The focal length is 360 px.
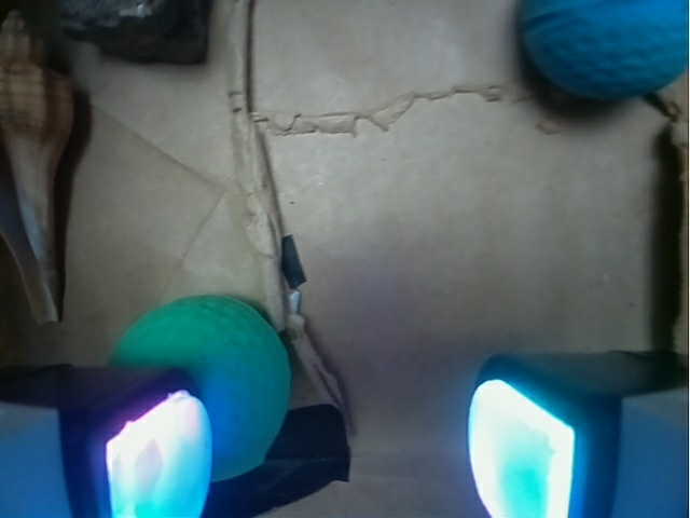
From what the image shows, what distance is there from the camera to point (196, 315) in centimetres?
7.8

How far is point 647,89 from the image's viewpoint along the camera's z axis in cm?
6.6

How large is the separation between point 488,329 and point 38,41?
0.475 feet

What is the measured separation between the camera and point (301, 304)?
10.3 cm

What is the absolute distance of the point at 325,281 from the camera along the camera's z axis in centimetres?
10.2

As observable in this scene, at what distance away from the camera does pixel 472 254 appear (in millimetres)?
98

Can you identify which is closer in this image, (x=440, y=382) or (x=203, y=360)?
(x=203, y=360)

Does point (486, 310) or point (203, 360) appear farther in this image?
point (486, 310)

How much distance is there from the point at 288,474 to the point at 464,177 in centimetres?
10.1

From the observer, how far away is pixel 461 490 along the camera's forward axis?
10.3 centimetres

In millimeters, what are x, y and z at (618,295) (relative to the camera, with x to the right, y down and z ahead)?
(82, 9, 95)

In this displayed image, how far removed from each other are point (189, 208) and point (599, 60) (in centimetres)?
10.3

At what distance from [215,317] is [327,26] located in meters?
0.08

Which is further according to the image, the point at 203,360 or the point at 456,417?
the point at 456,417

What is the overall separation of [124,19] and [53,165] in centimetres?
4.8

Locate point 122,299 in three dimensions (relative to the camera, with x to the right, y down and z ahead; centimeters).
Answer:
(-6.4, 1.1, 10.8)

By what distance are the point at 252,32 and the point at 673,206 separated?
0.410 feet

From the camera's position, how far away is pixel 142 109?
98 millimetres

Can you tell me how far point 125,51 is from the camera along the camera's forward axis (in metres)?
0.09

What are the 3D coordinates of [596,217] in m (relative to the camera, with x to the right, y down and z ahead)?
(0.074, -0.013, 0.093)

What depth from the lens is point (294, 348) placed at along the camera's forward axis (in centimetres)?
9.9
